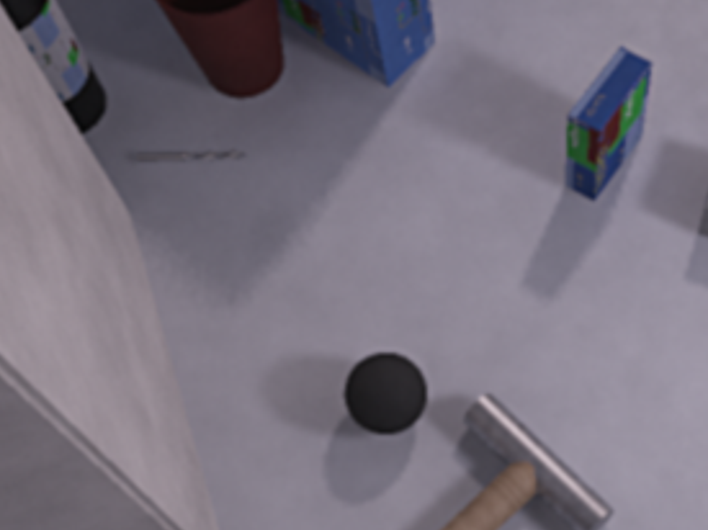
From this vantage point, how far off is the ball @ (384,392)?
72.4 centimeters
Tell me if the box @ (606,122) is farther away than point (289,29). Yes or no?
No
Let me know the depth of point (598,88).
76.7 centimeters
